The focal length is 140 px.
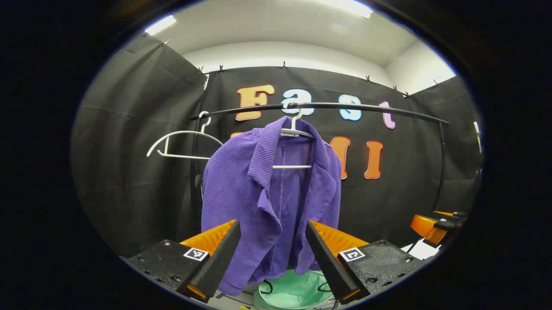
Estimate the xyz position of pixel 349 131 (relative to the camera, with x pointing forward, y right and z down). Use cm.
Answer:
(81.3, 49.6, -19.6)

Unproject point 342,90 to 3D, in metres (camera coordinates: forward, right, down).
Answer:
(0.854, 0.512, -0.577)

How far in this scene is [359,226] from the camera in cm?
74.5

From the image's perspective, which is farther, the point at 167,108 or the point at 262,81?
the point at 262,81

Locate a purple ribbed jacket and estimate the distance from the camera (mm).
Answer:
[267,202], 238 mm

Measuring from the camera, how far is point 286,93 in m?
0.877

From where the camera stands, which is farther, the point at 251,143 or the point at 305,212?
the point at 305,212

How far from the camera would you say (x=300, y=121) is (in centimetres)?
34.6

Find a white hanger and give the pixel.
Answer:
[293,133]

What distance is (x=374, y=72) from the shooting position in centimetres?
83.5

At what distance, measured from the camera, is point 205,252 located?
6.3 centimetres

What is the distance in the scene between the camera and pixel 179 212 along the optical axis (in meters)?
0.635

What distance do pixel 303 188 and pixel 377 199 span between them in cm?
79.7

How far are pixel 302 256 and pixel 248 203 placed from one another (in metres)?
0.348

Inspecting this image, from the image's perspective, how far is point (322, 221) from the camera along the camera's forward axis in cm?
33.2

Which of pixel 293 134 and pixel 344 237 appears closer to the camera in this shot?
pixel 344 237

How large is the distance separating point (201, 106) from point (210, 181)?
985 millimetres

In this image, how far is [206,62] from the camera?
3.088ft

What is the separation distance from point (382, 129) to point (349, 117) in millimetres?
294
